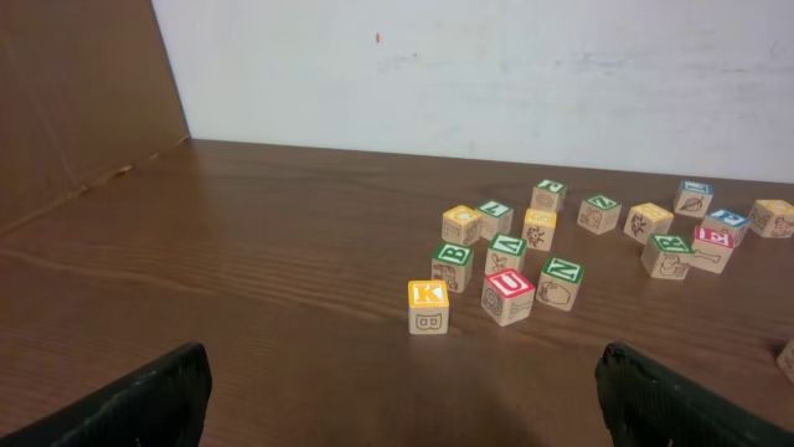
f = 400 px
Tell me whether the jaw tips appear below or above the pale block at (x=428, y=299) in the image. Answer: below
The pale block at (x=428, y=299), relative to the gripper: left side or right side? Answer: right
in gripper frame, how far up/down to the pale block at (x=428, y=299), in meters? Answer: down by 0.114 m
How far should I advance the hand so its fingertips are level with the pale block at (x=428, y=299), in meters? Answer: 0.179 m
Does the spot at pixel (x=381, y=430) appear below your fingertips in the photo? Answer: yes
